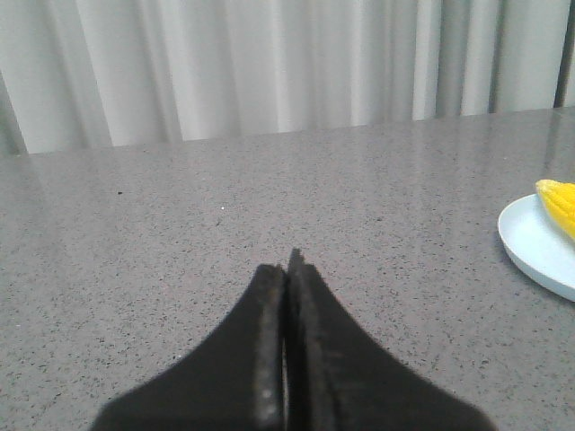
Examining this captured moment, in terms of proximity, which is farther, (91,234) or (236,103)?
(236,103)

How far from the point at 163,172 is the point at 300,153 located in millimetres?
209

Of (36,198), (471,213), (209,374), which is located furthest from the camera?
(36,198)

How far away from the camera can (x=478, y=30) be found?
2.379ft

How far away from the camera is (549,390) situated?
275 mm

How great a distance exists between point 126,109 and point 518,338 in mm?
680

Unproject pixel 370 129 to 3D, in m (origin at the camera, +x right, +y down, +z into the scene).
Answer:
(0.141, -0.113, 0.755)

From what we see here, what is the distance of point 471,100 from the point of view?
77.7 cm

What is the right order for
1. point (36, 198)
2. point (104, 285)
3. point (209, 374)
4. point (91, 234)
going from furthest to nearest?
point (36, 198)
point (91, 234)
point (104, 285)
point (209, 374)

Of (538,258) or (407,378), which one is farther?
(538,258)

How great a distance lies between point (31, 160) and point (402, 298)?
26.99 inches

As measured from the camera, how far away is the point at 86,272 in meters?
0.438

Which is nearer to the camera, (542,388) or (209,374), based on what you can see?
(209,374)

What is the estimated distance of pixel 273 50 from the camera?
73.4 cm

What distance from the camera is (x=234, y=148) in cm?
73.1

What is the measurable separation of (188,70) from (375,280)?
0.505 metres

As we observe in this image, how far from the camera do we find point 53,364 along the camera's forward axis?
0.330 meters

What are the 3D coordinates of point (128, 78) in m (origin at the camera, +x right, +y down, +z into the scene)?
(-0.269, -0.197, 0.745)

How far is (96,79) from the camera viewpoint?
28.79 inches

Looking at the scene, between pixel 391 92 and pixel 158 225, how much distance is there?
1.576 ft

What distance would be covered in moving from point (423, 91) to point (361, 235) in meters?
0.412

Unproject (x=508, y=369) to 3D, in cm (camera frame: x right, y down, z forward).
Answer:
(14.4, 11.4, 29.1)

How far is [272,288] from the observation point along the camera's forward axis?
4.02 inches
